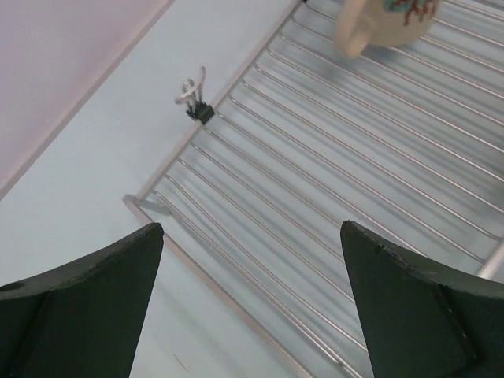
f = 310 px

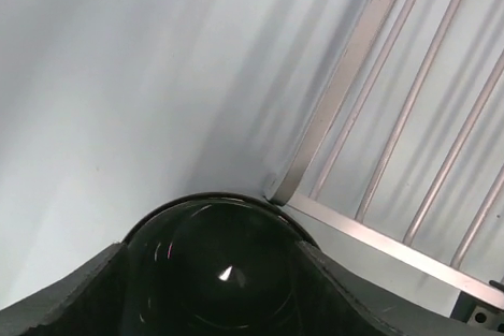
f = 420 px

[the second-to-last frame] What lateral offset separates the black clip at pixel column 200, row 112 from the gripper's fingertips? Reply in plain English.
Relative to the jaws, the side-to-side position of the black clip at pixel column 200, row 112 is 55 mm left.
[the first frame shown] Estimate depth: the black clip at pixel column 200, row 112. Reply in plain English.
The estimated depth of the black clip at pixel column 200, row 112 from the camera is 331 mm.
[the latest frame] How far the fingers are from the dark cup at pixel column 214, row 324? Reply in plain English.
The dark cup at pixel column 214, row 324 sits 84 mm from the gripper's fingertips.
